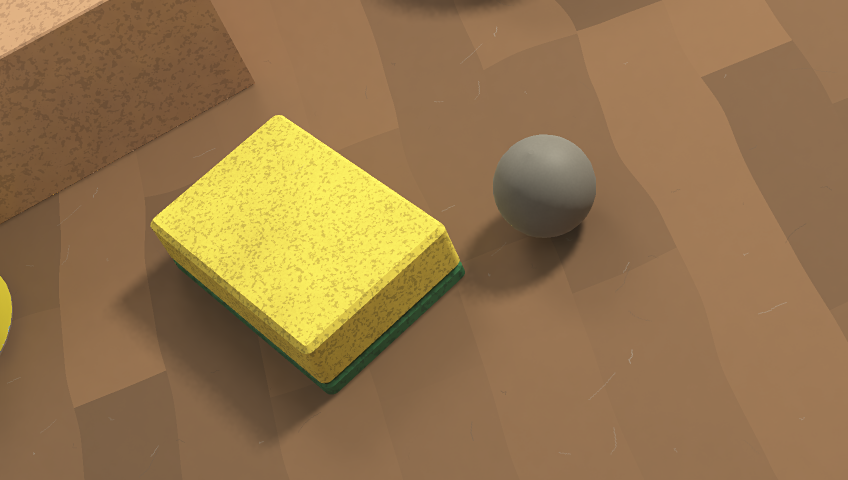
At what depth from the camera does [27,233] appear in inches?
25.95

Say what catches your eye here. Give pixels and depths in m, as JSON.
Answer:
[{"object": "ball", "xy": [544, 186], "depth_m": 0.545}]

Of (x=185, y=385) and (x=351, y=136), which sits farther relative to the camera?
(x=351, y=136)

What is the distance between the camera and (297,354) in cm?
54.8

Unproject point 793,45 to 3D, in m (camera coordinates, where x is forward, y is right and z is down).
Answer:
(0.595, 0.136, -0.072)

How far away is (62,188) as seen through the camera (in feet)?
2.192

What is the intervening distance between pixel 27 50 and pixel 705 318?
27.9 cm

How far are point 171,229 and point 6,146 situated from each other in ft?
0.314

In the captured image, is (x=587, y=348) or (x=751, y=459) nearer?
(x=751, y=459)

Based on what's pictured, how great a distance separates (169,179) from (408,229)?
5.46 inches

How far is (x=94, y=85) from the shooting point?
2.110 ft

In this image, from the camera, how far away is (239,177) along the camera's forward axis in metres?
0.600

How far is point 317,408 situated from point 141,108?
0.171 m

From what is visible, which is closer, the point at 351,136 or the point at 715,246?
the point at 715,246

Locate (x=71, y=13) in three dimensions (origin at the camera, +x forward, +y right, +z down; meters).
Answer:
(0.622, -0.135, -0.087)

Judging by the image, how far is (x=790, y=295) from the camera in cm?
52.5

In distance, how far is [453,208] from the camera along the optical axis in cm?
59.5

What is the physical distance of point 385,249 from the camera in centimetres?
55.4
